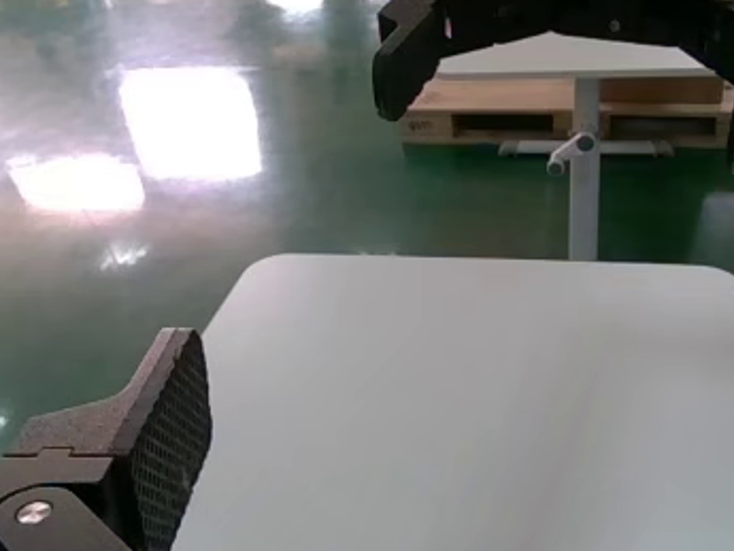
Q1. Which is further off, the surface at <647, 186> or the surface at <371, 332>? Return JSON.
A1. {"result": "surface at <647, 186>"}

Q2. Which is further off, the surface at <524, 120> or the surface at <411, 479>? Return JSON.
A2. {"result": "surface at <524, 120>"}

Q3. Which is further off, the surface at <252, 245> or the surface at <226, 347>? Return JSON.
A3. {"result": "surface at <252, 245>"}

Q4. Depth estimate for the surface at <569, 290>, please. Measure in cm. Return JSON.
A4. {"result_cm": 97.4}

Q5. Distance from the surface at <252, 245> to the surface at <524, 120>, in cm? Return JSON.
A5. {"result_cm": 101.0}

